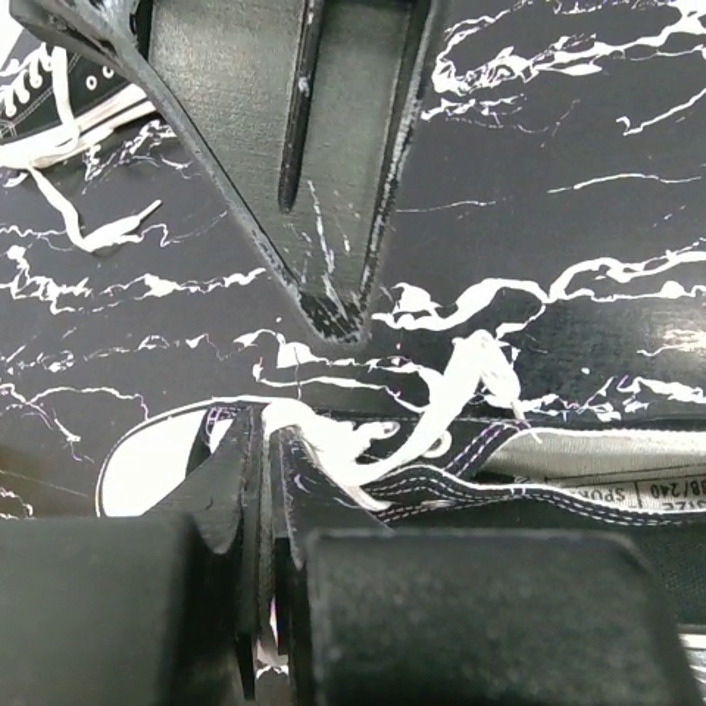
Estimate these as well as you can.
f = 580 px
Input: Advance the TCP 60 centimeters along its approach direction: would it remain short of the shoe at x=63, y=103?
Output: no
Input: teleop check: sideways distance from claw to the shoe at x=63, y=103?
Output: left by 159 millimeters
